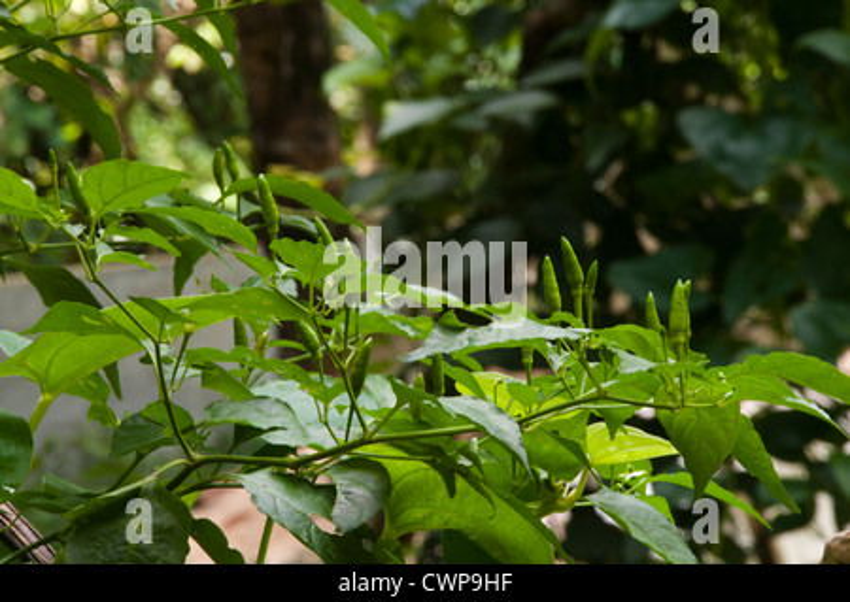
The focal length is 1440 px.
what is distance of the background leaf located at (461, 514) to the camera
A: 57.1 centimetres
B: 82.4 centimetres
A
From where this photo was taken, how far away is the green chili pepper located at (573, 274)?
A: 54.8 centimetres
B: 27.9 centimetres
A
The green leaf located at (486, 338) is less than 70 centimetres from camera, true?
A: Yes
B: No
A
Distance of the background leaf located at (461, 514) relative to the shaded leaf located at (645, 525)?
A: 3.4 centimetres
B: 7.2 centimetres
C: 15.4 centimetres
D: 1.6 centimetres
B
Say the depth of the shaded leaf located at (645, 525).
A: 101.3 centimetres
B: 55.4 centimetres
B
Depth to the point at (125, 174), please.
A: 261.2 centimetres
B: 52.7 centimetres
C: 89.9 centimetres
D: 153.2 centimetres
B
How far into the scene is the point at (361, 497), counting from the camera?
A: 51.7 centimetres
B: 23.9 centimetres
C: 111.6 centimetres
A
Let me know whether the point at (363, 314) is farther from the camera than 90 centimetres.
A: Yes
B: No
B
